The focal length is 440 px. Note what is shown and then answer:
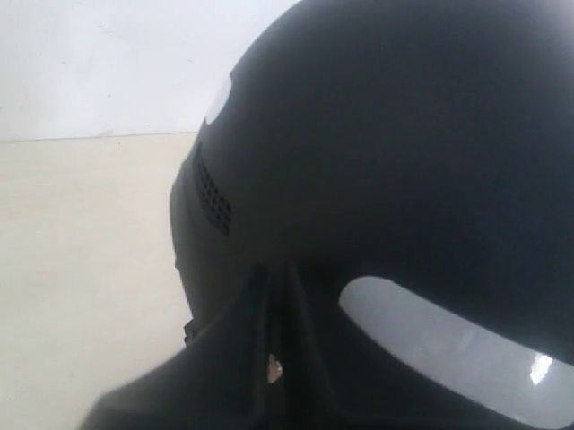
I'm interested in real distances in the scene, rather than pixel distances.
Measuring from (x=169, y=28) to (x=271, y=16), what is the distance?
0.14 metres

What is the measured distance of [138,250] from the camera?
48.7 cm

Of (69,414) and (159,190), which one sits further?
(159,190)

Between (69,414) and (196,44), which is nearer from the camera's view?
(69,414)

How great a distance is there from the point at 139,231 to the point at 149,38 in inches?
8.72

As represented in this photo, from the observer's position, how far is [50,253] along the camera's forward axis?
17.21 inches

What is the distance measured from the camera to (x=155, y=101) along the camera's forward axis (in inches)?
22.95

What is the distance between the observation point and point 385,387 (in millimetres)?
64

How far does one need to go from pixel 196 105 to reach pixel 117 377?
37.5 cm

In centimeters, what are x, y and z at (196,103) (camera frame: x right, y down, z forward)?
(-12.4, -12.9, 62.3)

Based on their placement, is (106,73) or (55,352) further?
(106,73)

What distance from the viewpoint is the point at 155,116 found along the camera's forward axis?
1.978 feet

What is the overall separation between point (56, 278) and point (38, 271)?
0.055 feet

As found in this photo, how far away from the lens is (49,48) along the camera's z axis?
18.02 inches

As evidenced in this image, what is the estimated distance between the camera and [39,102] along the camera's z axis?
0.50 m

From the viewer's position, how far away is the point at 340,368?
7.0cm

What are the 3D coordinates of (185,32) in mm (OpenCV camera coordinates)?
(-118, -192, 526)
